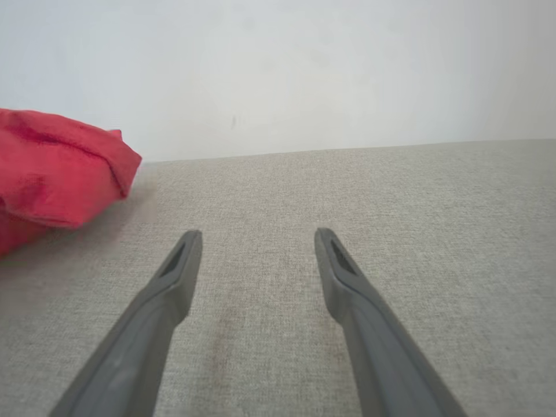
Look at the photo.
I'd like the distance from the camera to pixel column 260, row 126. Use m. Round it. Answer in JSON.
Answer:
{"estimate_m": 0.50}
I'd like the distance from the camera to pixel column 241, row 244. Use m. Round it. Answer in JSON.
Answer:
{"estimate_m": 0.19}
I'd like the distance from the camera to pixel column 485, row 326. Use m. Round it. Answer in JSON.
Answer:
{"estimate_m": 0.13}
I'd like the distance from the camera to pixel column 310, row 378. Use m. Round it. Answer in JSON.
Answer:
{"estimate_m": 0.12}
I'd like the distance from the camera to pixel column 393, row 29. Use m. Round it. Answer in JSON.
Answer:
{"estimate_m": 0.42}
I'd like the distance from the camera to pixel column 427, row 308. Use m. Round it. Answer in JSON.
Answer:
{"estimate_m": 0.14}
